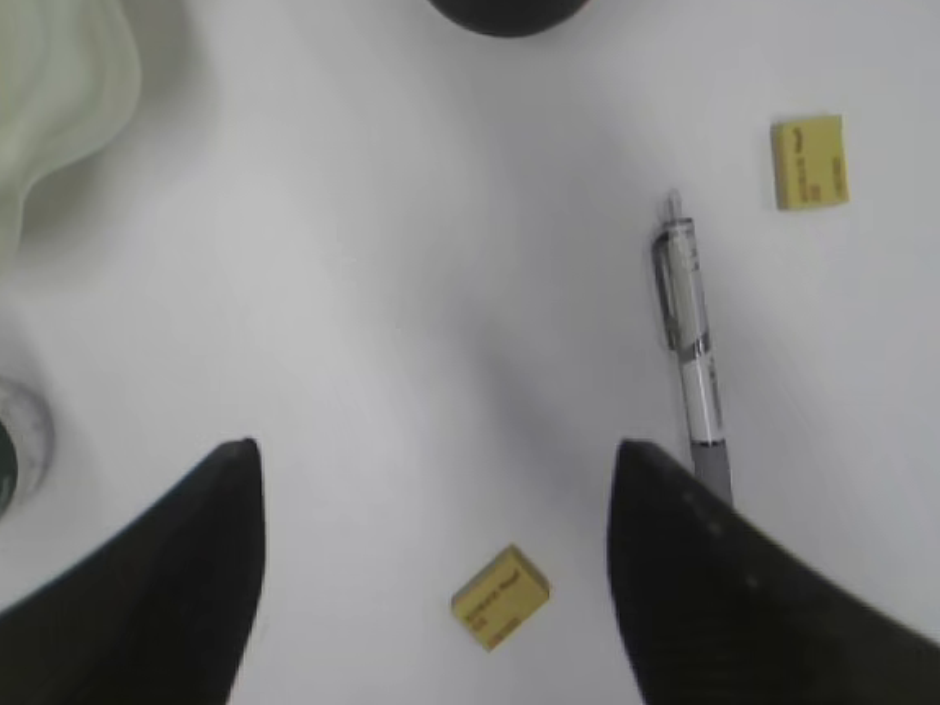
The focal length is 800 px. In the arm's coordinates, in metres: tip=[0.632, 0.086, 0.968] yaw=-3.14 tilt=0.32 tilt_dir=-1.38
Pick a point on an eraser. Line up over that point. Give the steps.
Eraser: at (499, 594)
Going straight down, the gripper lands at: (454, 339)
Error right in the image ≈ 0.018 m
Error up in the image ≈ -0.094 m
Image right, in the arm's axes = (cos(yaw), sin(yaw)) = (cos(-3.14), sin(-3.14)) = (-1.000, -0.002)
Image up, in the arm's axes = (-sin(yaw), cos(yaw)) = (0.002, -1.000)
Move = error right * image right + error up * image up = 0.018 * (-1.000, -0.002) + (-0.094) * (0.002, -1.000) = (-0.018, 0.094) m
Target = tip + move = (0.632, 0.086) + (-0.018, 0.094) = (0.614, 0.180) m
Distance to move = sqrt((-0.018)^2 + 0.094^2) = 0.096 m
Lined up to begin with (within 0.02 m)? 0.096 >= 0.02, so no
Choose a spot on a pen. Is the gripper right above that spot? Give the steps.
Pen: at (690, 345)
Going straight down, the gripper lands at: (454, 339)
Error right in the image ≈ 0.086 m
Error up in the image ≈ 0.001 m
Image right, in the arm's axes = (cos(yaw), sin(yaw)) = (cos(-3.14), sin(-3.14)) = (-1.000, -0.002)
Image up, in the arm's axes = (-sin(yaw), cos(yaw)) = (0.002, -1.000)
Move = error right * image right + error up * image up = 0.086 * (-1.000, -0.002) + 0.001 * (0.002, -1.000) = (-0.086, -0.001) m
Target = tip + move = (0.632, 0.086) + (-0.086, -0.001) = (0.546, 0.085) m
Distance to move = sqrt((-0.086)^2 + (-0.001)^2) = 0.086 m
Lined up (within 0.02 m)? 0.086 >= 0.02, so no
